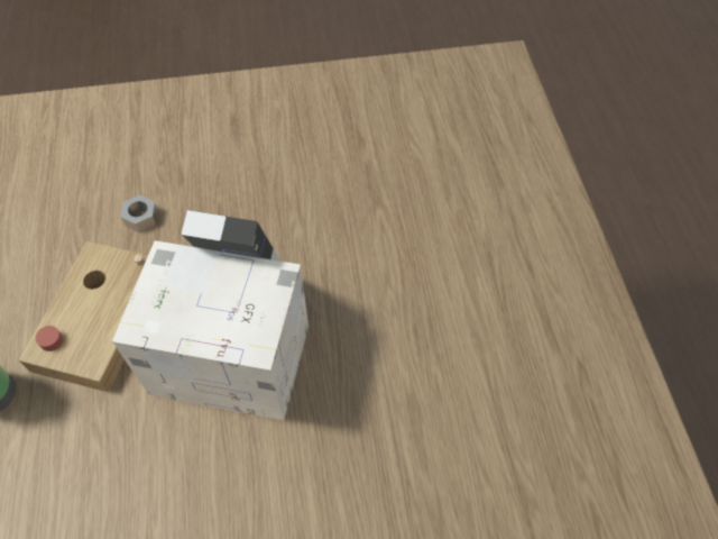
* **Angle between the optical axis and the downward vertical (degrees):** 32
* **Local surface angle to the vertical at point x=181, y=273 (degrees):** 90
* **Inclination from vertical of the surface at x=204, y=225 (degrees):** 73
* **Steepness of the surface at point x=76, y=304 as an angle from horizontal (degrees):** 0
